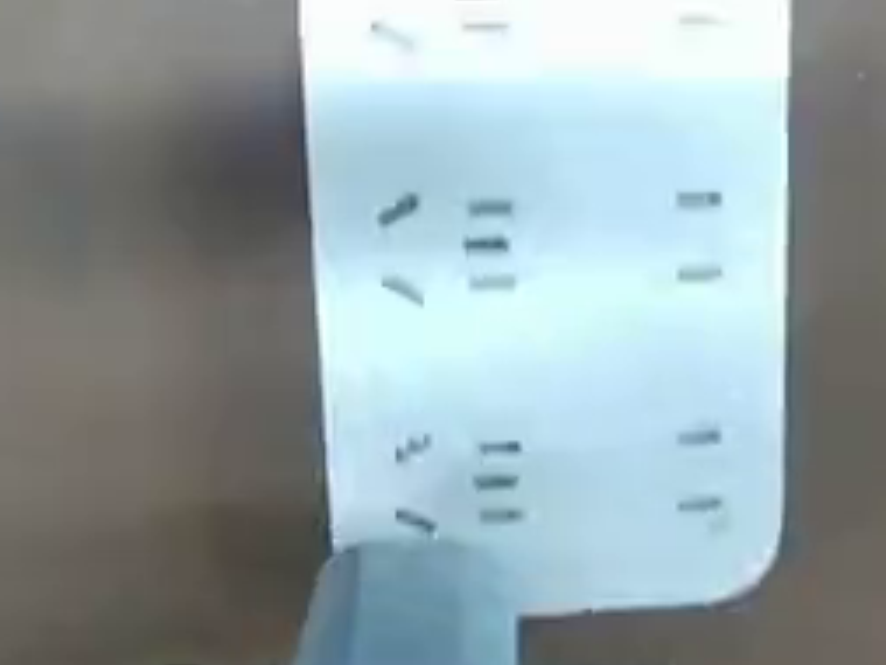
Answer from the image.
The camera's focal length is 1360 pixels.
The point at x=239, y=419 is 0.000 meters above the tabletop.
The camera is 0.243 meters above the tabletop.
